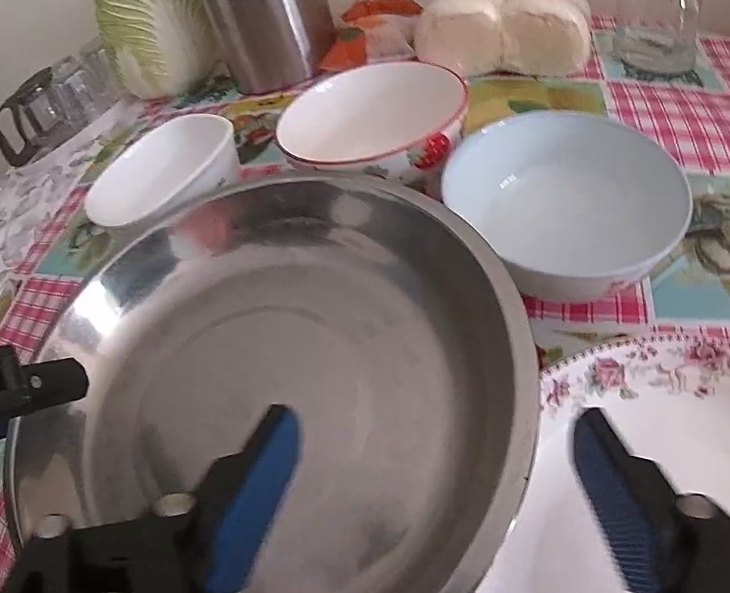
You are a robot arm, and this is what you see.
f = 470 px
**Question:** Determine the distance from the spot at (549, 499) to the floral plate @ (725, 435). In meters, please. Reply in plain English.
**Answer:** ~0.080 m

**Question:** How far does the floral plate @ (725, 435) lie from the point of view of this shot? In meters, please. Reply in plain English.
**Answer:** Estimated at 0.141 m.

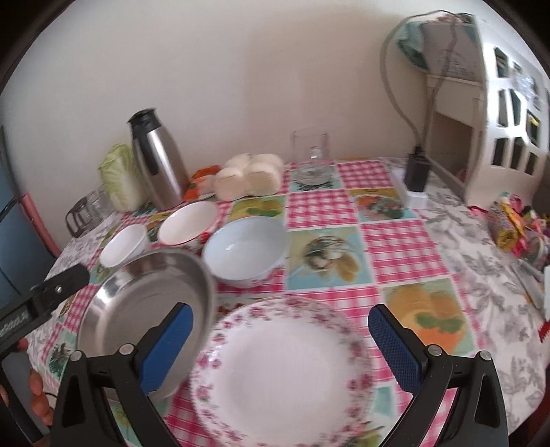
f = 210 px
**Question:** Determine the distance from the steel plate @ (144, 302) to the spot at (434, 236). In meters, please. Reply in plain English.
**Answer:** ~0.466 m

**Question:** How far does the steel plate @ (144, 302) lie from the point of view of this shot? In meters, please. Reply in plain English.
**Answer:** Estimated at 0.249 m.

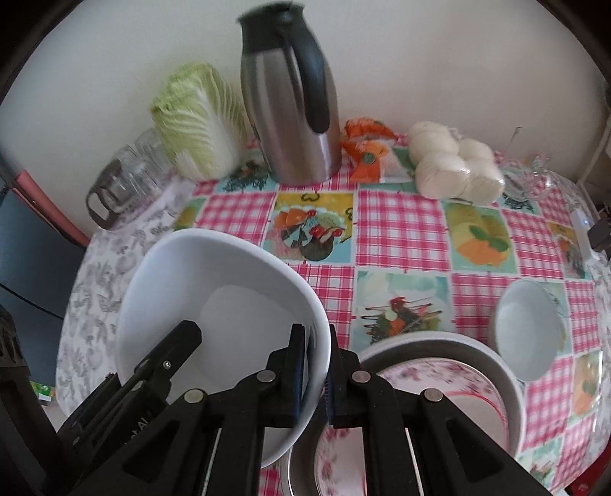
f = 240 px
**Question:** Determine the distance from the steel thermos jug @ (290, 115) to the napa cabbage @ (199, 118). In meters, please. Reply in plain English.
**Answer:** ~0.133 m

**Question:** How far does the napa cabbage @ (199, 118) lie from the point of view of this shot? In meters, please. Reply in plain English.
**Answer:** Estimated at 0.250 m.

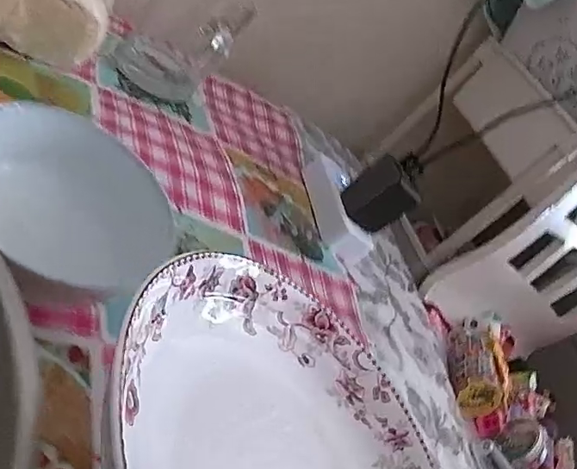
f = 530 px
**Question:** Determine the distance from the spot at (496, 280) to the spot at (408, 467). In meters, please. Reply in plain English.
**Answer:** ~0.483 m

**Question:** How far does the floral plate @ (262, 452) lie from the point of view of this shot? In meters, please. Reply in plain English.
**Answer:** Estimated at 0.173 m.

